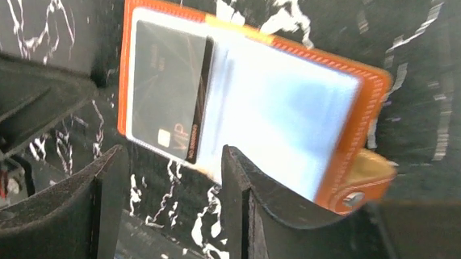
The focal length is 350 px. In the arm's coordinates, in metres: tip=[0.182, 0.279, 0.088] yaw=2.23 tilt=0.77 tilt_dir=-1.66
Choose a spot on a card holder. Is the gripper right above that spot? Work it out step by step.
Card holder: pixel (224, 85)
Going straight down, the gripper lands at: (239, 110)
Gap right in the picture ~ -0.010 m
Gap up in the picture ~ 0.013 m
Picture right, in the arm's axes = (cos(yaw), sin(yaw)) = (cos(2.23), sin(2.23)) = (-0.612, 0.790)
Picture up, in the arm's axes = (-sin(yaw), cos(yaw)) = (-0.790, -0.612)
Move = gap right * picture right + gap up * picture up = -0.010 * (-0.612, 0.790) + 0.013 * (-0.790, -0.612) = (-0.004, -0.016) m
New position = tip + move = (0.182, 0.279) + (-0.004, -0.016) = (0.178, 0.263) m
Distance to move = sqrt((-0.004)**2 + (-0.016)**2) = 0.016 m
Lined up (within 0.02 m)? 0.016 < 0.02, so yes
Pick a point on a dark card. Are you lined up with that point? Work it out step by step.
Dark card: pixel (172, 56)
Going straight down, the gripper lands at: (239, 110)
Gap right in the picture ~ -0.045 m
Gap up in the picture ~ 0.025 m
Picture right, in the arm's axes = (cos(yaw), sin(yaw)) = (cos(2.23), sin(2.23)) = (-0.612, 0.790)
Picture up, in the arm's axes = (-sin(yaw), cos(yaw)) = (-0.790, -0.612)
Move = gap right * picture right + gap up * picture up = -0.045 * (-0.612, 0.790) + 0.025 * (-0.790, -0.612) = (0.008, -0.051) m
New position = tip + move = (0.182, 0.279) + (0.008, -0.051) = (0.190, 0.228) m
Distance to move = sqrt(0.008**2 + (-0.051)**2) = 0.052 m
Lined up (within 0.02 m)? 0.052 >= 0.02, so no
